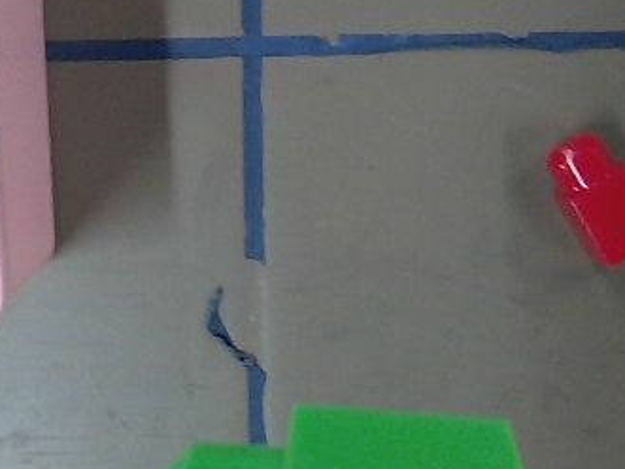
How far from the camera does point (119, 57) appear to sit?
0.424 meters

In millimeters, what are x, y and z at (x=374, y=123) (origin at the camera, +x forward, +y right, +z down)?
(429, 30, -54)

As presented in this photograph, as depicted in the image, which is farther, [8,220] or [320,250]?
[320,250]

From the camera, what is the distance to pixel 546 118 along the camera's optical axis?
428 mm

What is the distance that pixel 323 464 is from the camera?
13.4 centimetres

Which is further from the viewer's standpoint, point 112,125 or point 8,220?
point 112,125

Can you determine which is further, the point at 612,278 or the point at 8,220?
the point at 612,278

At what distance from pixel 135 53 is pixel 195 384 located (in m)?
0.169

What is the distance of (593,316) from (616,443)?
0.067 metres

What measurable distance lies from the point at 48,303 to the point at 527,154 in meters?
0.250

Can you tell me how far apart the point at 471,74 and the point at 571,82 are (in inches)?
1.86

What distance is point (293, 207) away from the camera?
435mm

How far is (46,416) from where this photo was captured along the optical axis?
451 millimetres

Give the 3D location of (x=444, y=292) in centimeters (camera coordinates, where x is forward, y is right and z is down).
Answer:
(44.0, 6.5, 2.9)

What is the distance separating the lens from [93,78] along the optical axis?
16.79 inches

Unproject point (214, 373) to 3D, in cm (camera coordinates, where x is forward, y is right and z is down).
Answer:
(44.7, -5.0, 7.1)

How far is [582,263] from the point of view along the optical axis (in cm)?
43.8

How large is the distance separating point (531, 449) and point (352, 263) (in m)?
0.132

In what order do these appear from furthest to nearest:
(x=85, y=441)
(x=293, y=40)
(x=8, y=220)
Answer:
(x=85, y=441), (x=293, y=40), (x=8, y=220)

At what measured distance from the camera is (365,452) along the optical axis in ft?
0.454

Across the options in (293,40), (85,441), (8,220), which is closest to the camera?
(8,220)

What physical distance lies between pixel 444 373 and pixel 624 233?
11.0cm

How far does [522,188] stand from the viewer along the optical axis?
1.420 feet
